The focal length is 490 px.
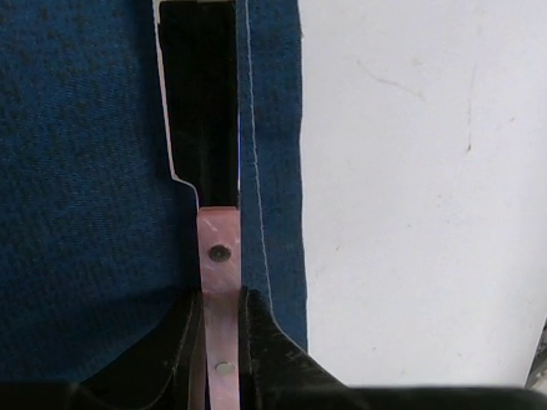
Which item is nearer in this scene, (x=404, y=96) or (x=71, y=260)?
(x=71, y=260)

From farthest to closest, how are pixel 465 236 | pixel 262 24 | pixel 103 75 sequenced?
pixel 465 236, pixel 262 24, pixel 103 75

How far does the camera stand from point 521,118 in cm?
25.6

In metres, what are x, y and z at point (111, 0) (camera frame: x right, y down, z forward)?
(-0.034, -0.042, 0.103)

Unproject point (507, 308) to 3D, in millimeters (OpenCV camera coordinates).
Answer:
(165, 73, 349)

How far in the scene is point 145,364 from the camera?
84 millimetres

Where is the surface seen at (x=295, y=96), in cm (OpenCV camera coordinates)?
(0.6, -3.1, 14.6)

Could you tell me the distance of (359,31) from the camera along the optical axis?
0.158 m

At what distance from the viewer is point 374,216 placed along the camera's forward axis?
20.0cm

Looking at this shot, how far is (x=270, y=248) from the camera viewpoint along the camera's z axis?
0.529 ft

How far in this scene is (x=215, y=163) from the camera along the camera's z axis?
0.117 metres

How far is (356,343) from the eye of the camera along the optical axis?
226mm

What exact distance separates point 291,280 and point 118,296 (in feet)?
0.219

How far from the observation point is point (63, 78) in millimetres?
101

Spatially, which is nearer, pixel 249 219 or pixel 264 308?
pixel 264 308

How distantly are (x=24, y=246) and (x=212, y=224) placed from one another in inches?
1.75

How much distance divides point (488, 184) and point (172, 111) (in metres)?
0.200

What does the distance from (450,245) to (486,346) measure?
0.137m

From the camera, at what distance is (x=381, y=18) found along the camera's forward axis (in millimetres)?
162

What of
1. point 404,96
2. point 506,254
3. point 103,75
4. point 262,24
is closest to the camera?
point 103,75

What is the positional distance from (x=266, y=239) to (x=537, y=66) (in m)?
0.174

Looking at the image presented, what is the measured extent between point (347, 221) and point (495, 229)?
137 mm

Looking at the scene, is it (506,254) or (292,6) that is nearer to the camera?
(292,6)
